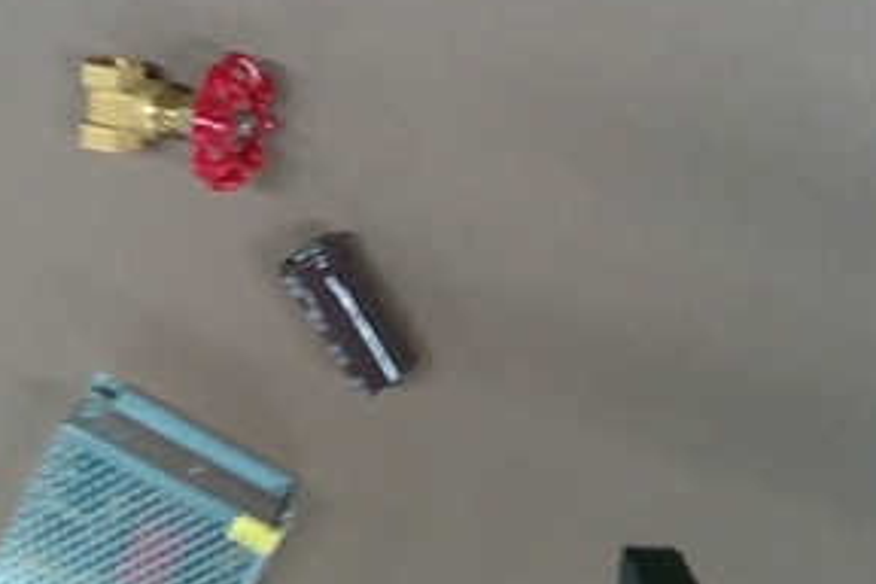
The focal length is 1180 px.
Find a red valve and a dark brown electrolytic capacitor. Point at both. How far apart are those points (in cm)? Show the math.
Red valve: pixel (235, 92), depth ~ 43.2 cm
Dark brown electrolytic capacitor: pixel (330, 281), depth ~ 46.5 cm
Gap in the image plane ~ 8.0 cm
Depth gap = 46.5 - 43.2 = 3.3 cm
Total distance = sqrt(gap in the image plane**2 + depth gap**2) = sqrt(8.0**2 + 3.3**2) = 8.7 cm
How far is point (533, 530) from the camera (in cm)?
50.3
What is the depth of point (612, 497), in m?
0.50
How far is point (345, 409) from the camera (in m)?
0.50
